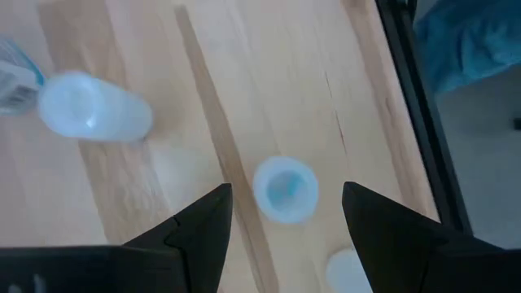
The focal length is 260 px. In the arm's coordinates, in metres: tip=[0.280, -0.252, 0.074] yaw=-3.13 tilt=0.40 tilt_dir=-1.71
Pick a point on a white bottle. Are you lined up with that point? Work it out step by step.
White bottle: pixel (93, 111)
Going straight down, the gripper lands at: (270, 181)
Error right in the image ≈ -0.091 m
Error up in the image ≈ 0.039 m
Image right, in the arm's axes = (cos(yaw), sin(yaw)) = (cos(-3.13), sin(-3.13)) = (-1.000, -0.012)
Image up, in the arm's axes = (-sin(yaw), cos(yaw)) = (0.012, -1.000)
Move = error right * image right + error up * image up = -0.091 * (-1.000, -0.012) + 0.039 * (0.012, -1.000) = (0.091, -0.038) m
Target = tip + move = (0.280, -0.252) + (0.091, -0.038) = (0.371, -0.290) m
Length of the move = sqrt(0.091^2 + (-0.038)^2) = 0.099 m
Lined up (within 0.02 m)? 0.099 >= 0.02, so no
